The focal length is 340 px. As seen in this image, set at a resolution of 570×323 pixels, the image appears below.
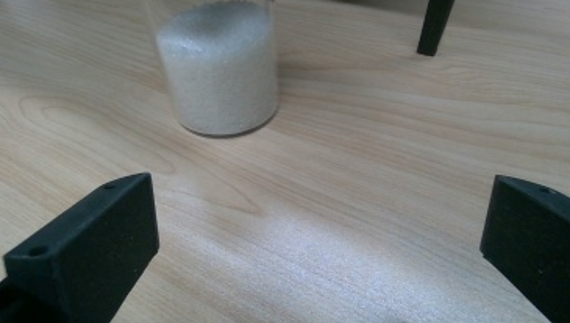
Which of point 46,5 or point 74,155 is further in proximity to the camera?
point 46,5

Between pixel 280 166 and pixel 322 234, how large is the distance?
0.041 metres

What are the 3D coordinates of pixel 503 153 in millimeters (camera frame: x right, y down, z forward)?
(109, -4, 167)

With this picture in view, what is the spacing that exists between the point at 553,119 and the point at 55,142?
26.8cm

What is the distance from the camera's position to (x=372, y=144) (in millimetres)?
173

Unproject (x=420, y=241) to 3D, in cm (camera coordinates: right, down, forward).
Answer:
(5.4, 3.2, 13.5)

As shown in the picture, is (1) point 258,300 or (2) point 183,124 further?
(2) point 183,124

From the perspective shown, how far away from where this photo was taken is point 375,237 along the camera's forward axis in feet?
0.447

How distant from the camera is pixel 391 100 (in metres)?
0.197

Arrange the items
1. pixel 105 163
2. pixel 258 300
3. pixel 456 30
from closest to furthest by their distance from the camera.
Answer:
pixel 258 300 → pixel 105 163 → pixel 456 30

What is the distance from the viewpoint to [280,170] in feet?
0.528

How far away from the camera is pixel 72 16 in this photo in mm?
281

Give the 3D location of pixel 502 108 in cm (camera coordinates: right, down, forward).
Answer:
(12.4, -3.0, 19.0)

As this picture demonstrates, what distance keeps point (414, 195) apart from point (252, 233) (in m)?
0.073

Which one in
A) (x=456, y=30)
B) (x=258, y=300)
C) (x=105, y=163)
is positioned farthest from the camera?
(x=456, y=30)

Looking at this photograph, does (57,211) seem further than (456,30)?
No

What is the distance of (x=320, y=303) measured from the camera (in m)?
0.119

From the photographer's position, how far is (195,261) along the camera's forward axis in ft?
0.428

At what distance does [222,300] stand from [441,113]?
15.0cm

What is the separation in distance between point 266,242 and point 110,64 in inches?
6.83

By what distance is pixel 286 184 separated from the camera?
15.6cm

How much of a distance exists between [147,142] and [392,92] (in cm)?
14.1

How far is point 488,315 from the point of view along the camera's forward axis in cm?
11.5
